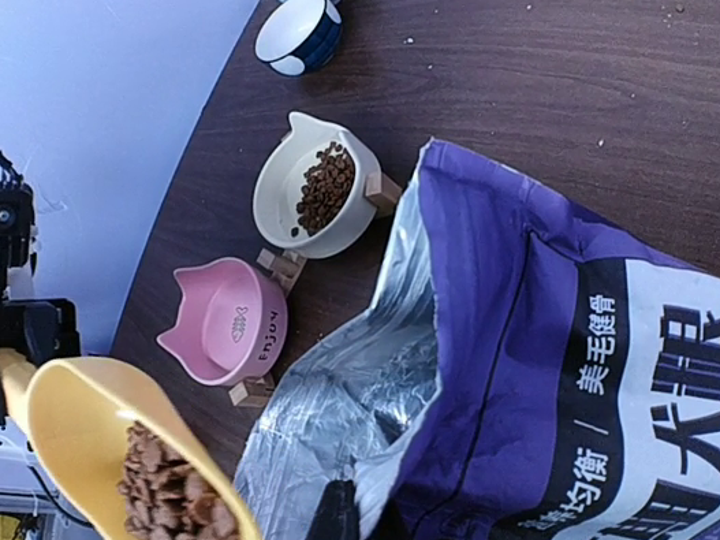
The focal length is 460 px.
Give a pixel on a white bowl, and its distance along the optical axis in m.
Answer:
[283, 220], 0.455 m

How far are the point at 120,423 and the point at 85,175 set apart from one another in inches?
23.58

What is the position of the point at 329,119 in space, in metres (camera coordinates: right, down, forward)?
(-0.034, -0.169, 0.504)

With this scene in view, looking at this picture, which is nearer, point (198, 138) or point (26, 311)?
point (26, 311)

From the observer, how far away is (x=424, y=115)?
43.2 centimetres

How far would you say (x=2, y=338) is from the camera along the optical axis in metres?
0.208

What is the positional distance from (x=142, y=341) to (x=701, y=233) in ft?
2.120

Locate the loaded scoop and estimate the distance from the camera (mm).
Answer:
(85, 405), 141 mm

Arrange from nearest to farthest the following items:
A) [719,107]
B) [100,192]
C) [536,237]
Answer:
[536,237] → [719,107] → [100,192]

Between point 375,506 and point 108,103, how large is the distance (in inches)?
28.32

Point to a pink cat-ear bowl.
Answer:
(216,336)

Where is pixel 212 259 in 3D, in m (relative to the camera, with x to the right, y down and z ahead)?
(-0.181, -0.013, 0.551)

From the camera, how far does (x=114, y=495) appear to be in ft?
0.448

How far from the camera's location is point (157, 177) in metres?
0.701

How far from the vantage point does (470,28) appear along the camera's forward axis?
1.413 ft

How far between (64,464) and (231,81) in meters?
0.639

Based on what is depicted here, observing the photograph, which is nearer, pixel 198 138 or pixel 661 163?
pixel 661 163

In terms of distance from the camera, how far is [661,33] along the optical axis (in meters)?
0.313

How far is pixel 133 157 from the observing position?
0.661 m

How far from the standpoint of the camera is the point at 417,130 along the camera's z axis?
0.432 m

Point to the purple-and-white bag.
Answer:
[590, 378]
